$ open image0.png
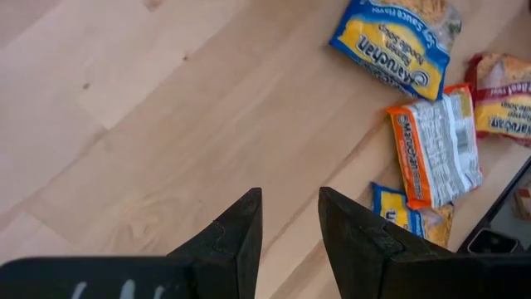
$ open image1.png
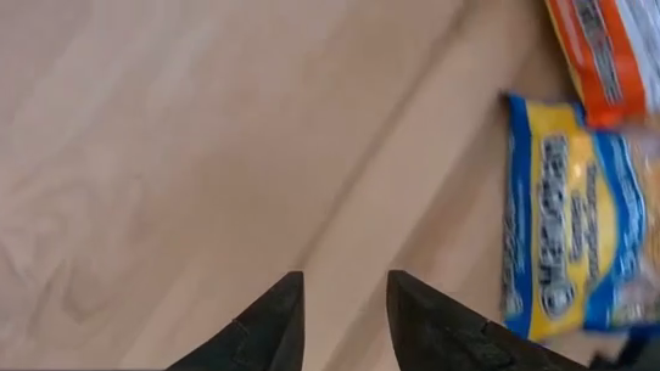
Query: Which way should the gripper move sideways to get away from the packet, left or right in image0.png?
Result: left
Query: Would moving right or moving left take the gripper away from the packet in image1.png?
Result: left
